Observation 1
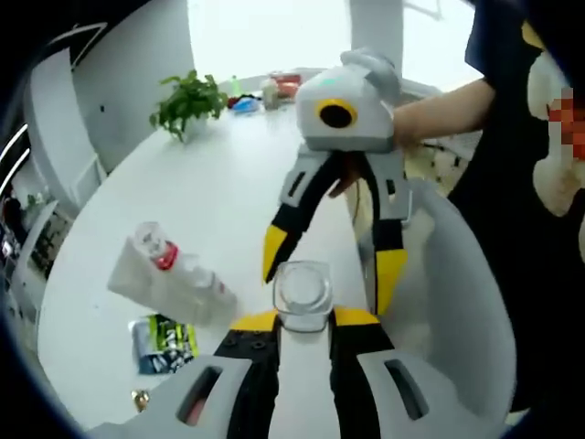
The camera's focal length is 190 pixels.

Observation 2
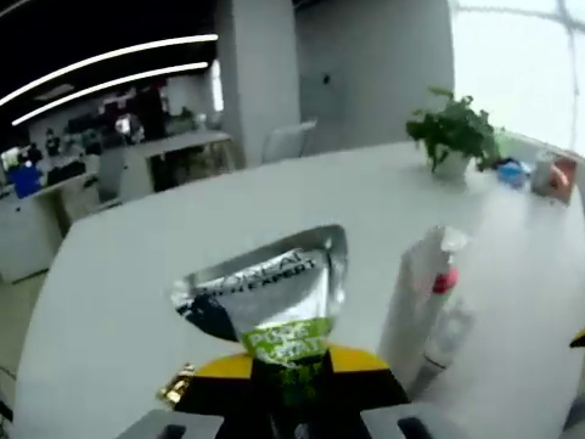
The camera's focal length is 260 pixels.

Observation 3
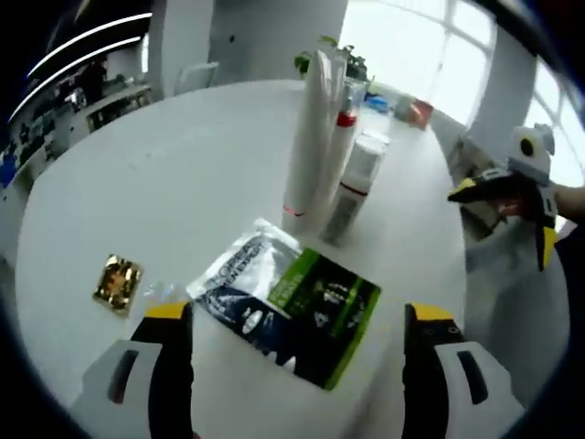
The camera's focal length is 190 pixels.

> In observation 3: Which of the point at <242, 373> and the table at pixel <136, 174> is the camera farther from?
table at pixel <136, 174>
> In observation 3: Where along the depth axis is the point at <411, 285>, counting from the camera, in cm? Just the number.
19.8
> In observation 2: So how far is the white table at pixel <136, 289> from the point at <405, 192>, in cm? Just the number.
74.8
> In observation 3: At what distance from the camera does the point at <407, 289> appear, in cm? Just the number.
19.3
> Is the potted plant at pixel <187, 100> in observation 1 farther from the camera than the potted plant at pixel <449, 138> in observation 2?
Nope
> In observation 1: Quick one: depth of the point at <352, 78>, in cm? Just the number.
10.0
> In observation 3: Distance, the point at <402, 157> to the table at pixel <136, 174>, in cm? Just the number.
62.2
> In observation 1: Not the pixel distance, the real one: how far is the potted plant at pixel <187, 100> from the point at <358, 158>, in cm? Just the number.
81.6
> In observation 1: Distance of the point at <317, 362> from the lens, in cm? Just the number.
21.7
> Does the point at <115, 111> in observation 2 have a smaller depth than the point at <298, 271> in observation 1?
Nope
